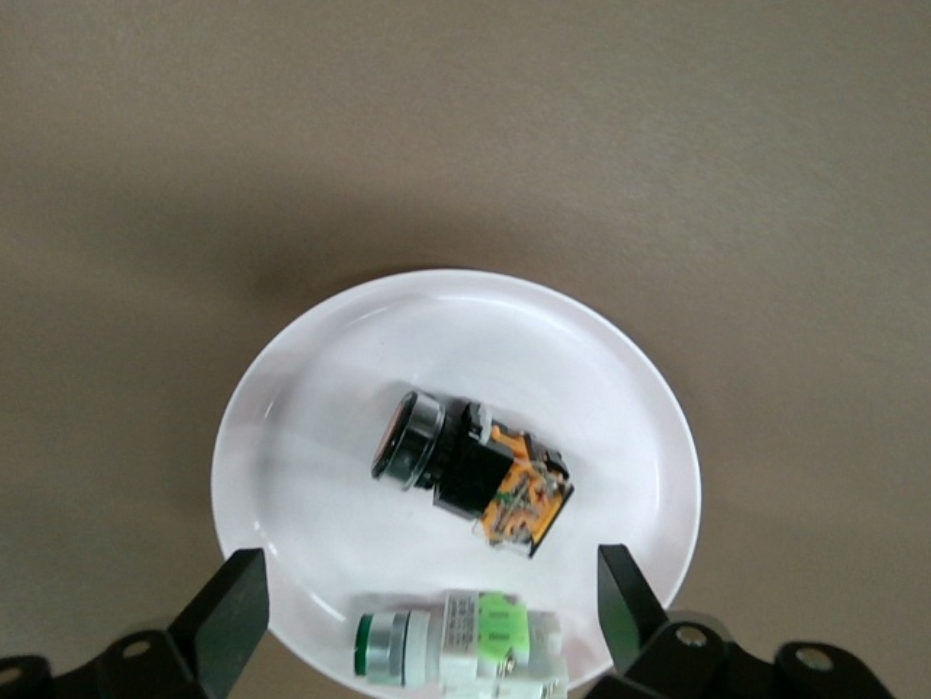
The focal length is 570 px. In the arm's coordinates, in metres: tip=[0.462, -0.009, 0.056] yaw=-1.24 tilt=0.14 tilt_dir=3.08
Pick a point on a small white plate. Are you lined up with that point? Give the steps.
Small white plate: pixel (466, 312)
Where the gripper would land: (441, 500)
Offset right in the image: about 0.008 m
Offset up in the image: about 0.062 m
Image right, in the arm's axes = (cos(yaw), sin(yaw)) = (cos(-1.24), sin(-1.24)) = (0.325, -0.946)
Image up, in the arm's axes = (-sin(yaw), cos(yaw)) = (0.946, 0.325)
Move = offset right * image right + offset up * image up = 0.008 * (0.325, -0.946) + 0.062 * (0.946, 0.325) = (0.061, 0.013) m
Target = tip + move = (0.462, -0.009) + (0.061, 0.013) = (0.523, 0.004) m
Length of the move = sqrt(0.061^2 + 0.013^2) = 0.062 m
Lined up (within 0.02 m)? 0.062 >= 0.02, so no
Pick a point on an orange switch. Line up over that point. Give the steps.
Orange switch: pixel (466, 472)
Where the gripper would land: (441, 500)
Offset right in the image: about 0.008 m
Offset up in the image: about 0.011 m
Image right, in the arm's axes = (cos(yaw), sin(yaw)) = (cos(-1.24), sin(-1.24)) = (0.325, -0.946)
Image up, in the arm's axes = (-sin(yaw), cos(yaw)) = (0.946, 0.325)
Move = offset right * image right + offset up * image up = 0.008 * (0.325, -0.946) + 0.011 * (0.946, 0.325) = (0.013, -0.004) m
Target = tip + move = (0.462, -0.009) + (0.013, -0.004) = (0.475, -0.013) m
Length of the move = sqrt(0.013^2 + (-0.004)^2) = 0.014 m
Lined up already (within 0.02 m)? 0.014 < 0.02, so yes
